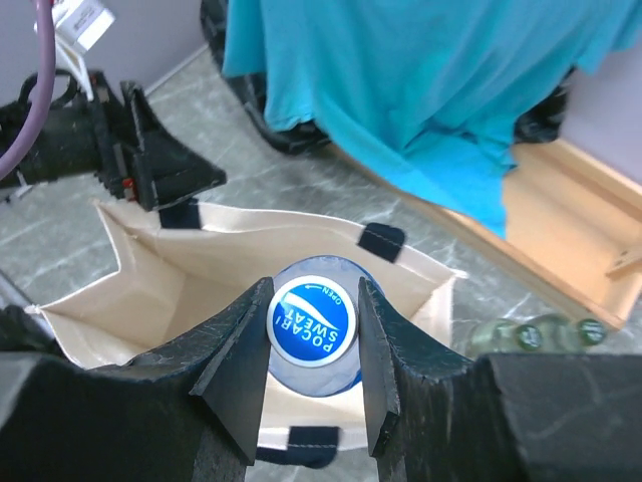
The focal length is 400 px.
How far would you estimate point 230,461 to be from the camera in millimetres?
87

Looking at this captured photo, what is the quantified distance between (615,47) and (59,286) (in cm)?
80.3

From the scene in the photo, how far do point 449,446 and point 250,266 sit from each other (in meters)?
0.459

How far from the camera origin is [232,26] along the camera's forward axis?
407mm

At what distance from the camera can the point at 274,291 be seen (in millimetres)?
139

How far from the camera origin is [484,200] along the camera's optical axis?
2.073 feet

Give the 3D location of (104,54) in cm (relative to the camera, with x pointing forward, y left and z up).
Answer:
(64.8, 37.3, 30.6)

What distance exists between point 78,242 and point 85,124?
0.368m

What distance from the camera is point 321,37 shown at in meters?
0.417

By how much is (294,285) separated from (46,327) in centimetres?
58.5

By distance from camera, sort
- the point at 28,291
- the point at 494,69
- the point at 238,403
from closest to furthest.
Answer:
the point at 238,403
the point at 494,69
the point at 28,291

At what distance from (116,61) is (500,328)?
72.8cm

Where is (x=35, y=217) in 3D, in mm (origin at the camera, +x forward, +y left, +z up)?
(612, 461, 33)

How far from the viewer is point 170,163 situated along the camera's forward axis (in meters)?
0.337

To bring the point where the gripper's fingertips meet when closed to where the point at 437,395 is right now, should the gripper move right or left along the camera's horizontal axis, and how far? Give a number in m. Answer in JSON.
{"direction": "right", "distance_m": 0.017}

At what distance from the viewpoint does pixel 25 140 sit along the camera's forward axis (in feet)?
0.670

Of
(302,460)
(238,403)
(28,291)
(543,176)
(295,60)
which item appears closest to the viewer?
(238,403)

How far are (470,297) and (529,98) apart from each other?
301 millimetres

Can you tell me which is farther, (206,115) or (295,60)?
(206,115)

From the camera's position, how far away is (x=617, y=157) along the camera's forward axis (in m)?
0.609

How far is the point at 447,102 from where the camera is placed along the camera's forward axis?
1.871ft

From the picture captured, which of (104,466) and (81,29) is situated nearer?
(104,466)

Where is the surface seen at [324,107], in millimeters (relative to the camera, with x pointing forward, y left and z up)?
(476, 5, 158)

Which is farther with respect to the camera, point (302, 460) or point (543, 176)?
point (543, 176)

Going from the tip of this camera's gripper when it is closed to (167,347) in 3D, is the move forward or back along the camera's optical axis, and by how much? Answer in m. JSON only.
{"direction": "back", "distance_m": 0.066}

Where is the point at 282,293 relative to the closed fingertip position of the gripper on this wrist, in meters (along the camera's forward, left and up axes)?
(-0.023, 0.009, 0.001)

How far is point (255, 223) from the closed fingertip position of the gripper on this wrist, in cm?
22.6
